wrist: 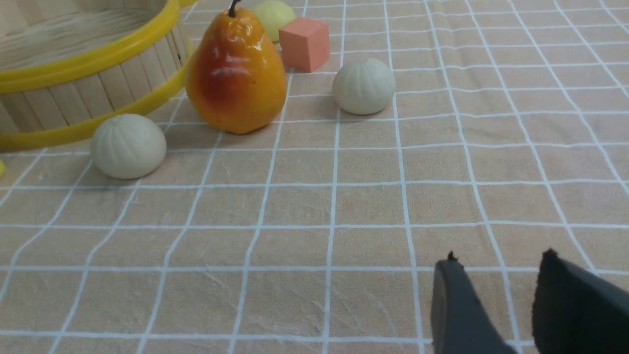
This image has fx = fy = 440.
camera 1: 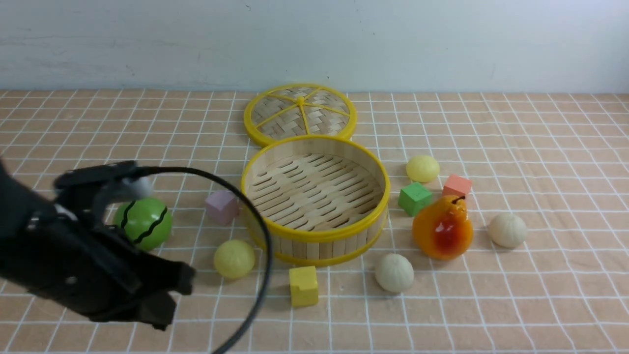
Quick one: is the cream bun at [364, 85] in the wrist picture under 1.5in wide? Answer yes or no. no
